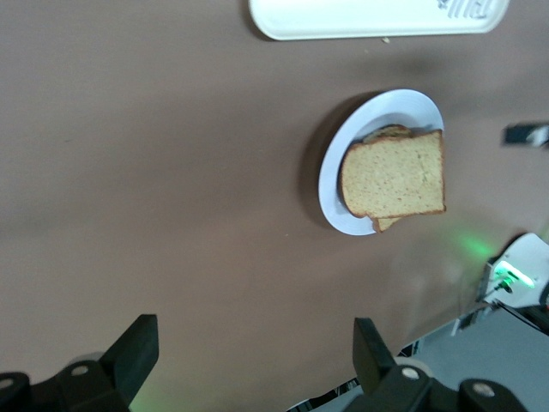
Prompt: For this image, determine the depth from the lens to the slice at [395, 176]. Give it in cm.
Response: 45.0

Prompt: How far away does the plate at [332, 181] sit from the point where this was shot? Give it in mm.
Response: 451

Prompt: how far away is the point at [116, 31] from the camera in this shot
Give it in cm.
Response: 29.7

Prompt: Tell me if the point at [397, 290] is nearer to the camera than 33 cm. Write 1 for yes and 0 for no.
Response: 0

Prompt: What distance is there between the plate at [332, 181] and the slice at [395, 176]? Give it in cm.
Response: 8.5

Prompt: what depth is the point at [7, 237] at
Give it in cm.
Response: 33.7

